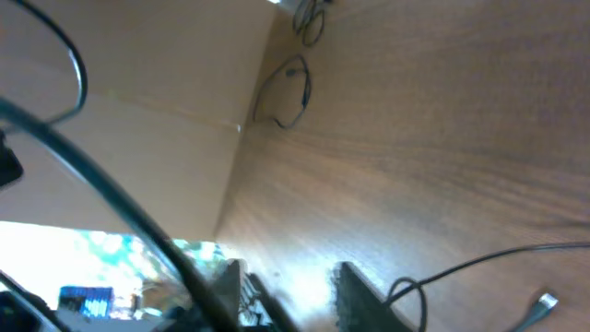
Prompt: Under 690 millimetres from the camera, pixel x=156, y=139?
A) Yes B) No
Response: B

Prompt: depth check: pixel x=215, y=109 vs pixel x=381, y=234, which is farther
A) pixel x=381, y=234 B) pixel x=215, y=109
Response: B

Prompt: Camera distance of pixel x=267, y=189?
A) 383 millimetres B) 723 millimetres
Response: B

